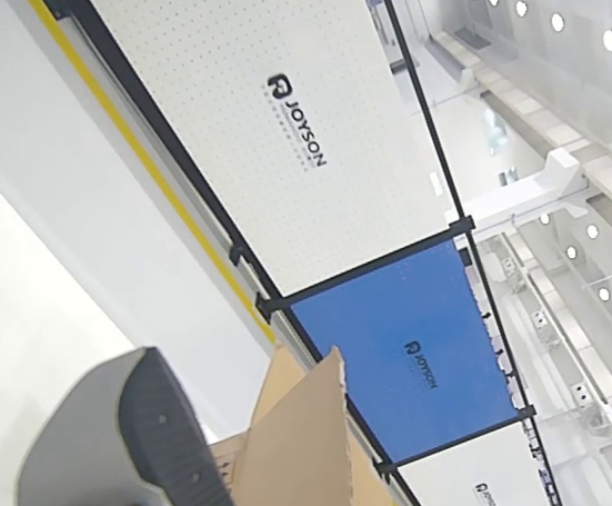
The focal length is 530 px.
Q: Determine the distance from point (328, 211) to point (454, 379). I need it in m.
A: roughly 1.33 m
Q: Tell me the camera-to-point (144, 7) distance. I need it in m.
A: roughly 2.41 m
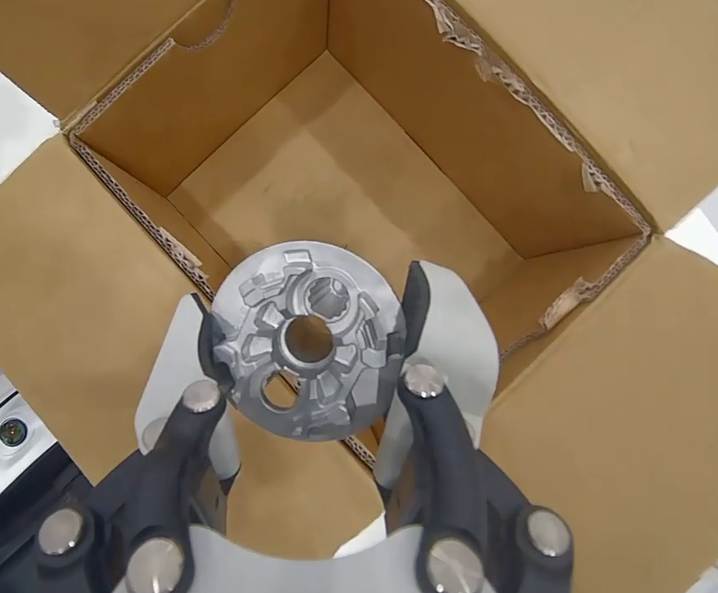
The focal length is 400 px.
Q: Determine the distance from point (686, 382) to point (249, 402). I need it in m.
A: roughly 0.24 m
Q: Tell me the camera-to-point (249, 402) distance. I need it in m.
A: roughly 0.11 m
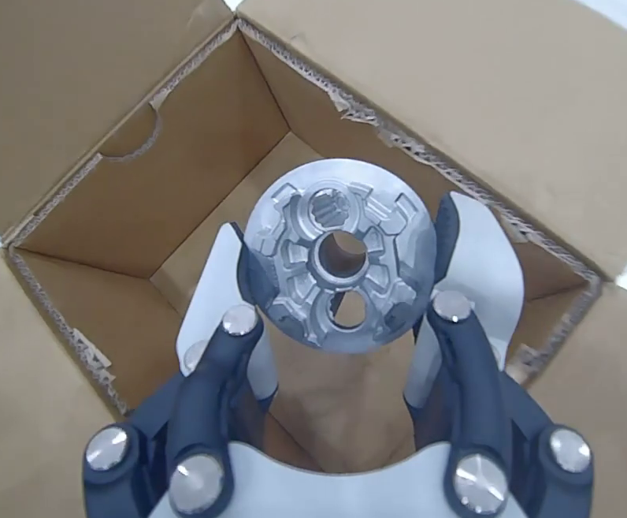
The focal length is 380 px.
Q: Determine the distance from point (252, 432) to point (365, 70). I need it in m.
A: roughly 0.21 m
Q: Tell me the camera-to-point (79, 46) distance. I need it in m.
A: roughly 0.22 m
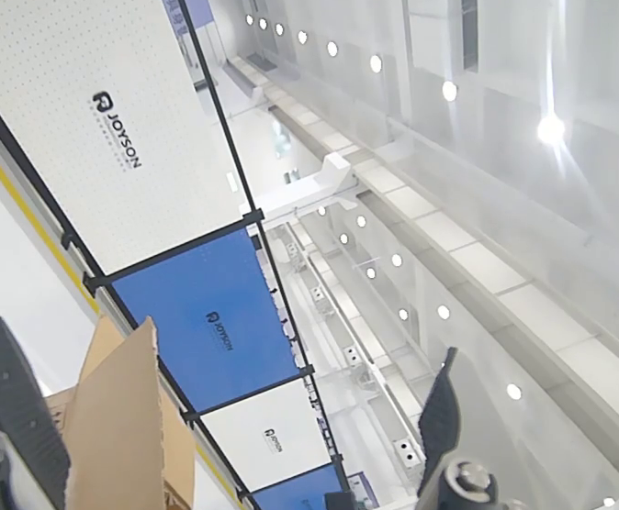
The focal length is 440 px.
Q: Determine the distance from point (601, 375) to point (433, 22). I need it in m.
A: roughly 4.69 m
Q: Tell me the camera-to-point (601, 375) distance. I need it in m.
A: roughly 5.23 m
